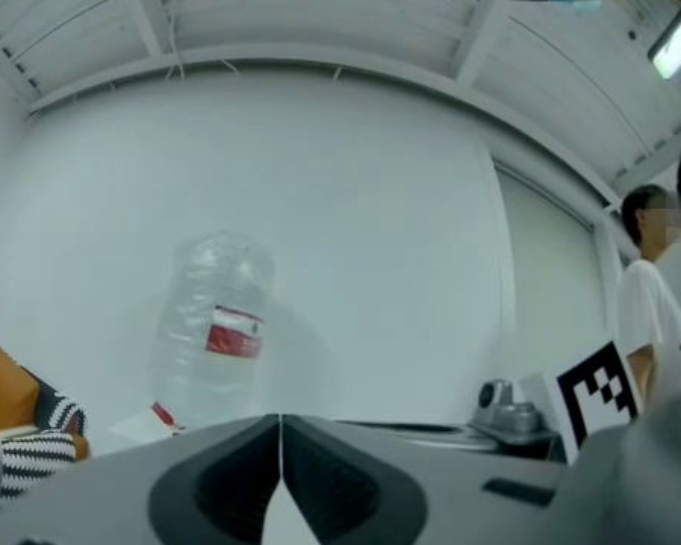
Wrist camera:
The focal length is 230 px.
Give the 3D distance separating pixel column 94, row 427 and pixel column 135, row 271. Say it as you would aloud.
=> sixty-five centimetres
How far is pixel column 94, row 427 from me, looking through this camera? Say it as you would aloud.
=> forty-one centimetres
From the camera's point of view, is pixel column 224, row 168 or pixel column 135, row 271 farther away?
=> pixel column 224, row 168
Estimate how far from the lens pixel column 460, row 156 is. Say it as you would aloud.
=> one hundred twenty-two centimetres
